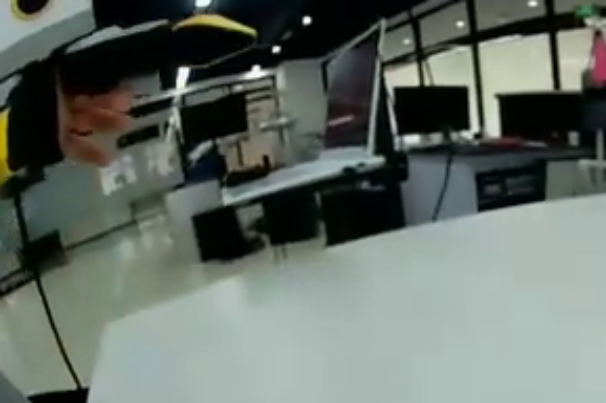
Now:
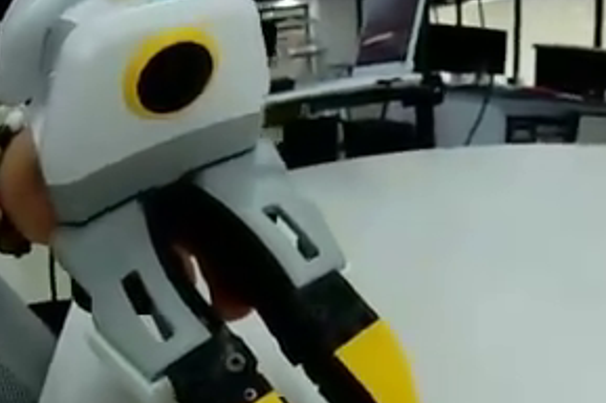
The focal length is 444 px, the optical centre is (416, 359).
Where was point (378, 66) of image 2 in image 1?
[343, 149]
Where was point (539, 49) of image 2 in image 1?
[501, 98]
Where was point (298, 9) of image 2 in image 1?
[266, 80]
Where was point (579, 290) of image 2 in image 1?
[542, 362]
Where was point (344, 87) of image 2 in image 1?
[313, 176]
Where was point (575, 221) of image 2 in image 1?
[539, 289]
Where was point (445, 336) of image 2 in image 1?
out of view
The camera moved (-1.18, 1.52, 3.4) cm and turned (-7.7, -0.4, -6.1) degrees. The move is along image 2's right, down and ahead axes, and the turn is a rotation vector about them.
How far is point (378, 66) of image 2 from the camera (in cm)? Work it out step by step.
Same point in image 1: (343, 149)
Lens distortion: too large to triangulate
Estimated depth ≈ 62.2 cm
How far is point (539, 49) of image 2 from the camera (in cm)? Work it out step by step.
Same point in image 1: (501, 98)
Lens distortion: too large to triangulate
Estimated depth ≈ 260.0 cm
